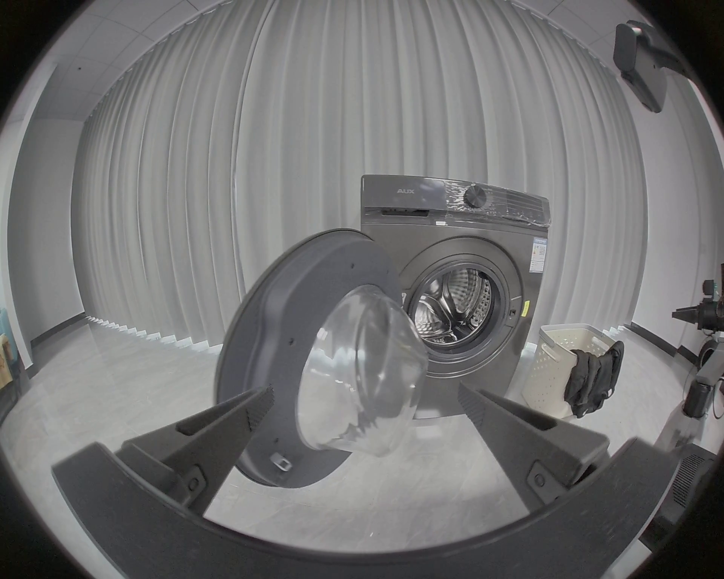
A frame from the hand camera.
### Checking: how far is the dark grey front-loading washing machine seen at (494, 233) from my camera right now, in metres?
0.470 m

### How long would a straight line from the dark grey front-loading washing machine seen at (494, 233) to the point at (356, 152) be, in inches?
28.7 in

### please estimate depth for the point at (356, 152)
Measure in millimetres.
823 mm

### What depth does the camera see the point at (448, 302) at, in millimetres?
832 mm

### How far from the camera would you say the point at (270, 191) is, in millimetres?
834 mm

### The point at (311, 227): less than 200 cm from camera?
yes

